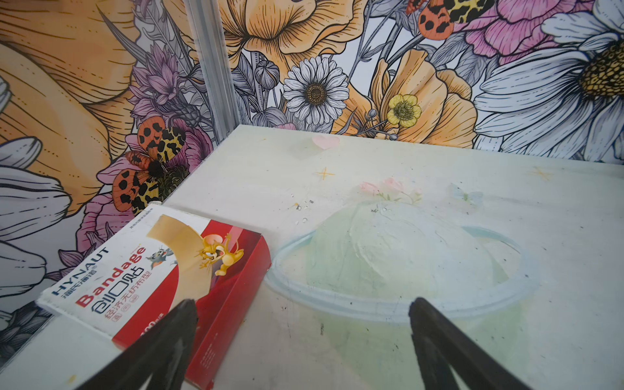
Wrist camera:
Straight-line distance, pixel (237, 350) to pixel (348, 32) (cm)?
42.2 cm.

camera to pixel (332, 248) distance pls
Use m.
0.238 m.

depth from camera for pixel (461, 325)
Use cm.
18.3 cm.

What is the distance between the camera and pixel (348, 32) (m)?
0.359 m.

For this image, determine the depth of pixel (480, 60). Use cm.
33.8 cm.

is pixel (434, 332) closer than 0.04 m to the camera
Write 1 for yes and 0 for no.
0

